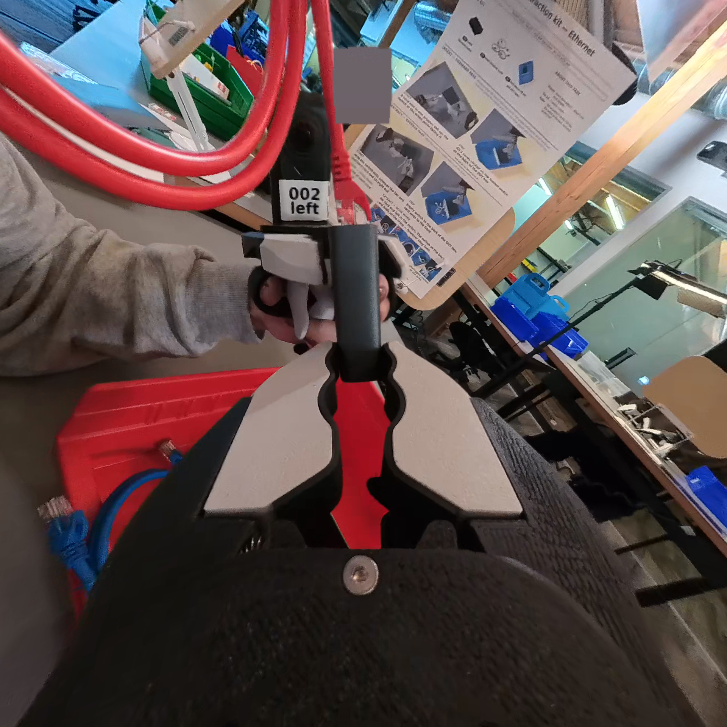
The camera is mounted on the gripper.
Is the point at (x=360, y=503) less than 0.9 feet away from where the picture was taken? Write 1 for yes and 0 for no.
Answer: 0
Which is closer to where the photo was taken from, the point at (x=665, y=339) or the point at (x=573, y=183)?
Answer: The point at (x=573, y=183)
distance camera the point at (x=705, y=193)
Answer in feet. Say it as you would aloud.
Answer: Nine feet
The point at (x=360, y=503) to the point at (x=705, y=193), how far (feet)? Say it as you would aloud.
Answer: Fourteen feet
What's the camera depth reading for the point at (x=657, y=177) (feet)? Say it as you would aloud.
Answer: Ten feet
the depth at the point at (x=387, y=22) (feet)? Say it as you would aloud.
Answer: Fifteen feet
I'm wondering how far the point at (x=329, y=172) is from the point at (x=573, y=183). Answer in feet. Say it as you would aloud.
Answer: Ten feet
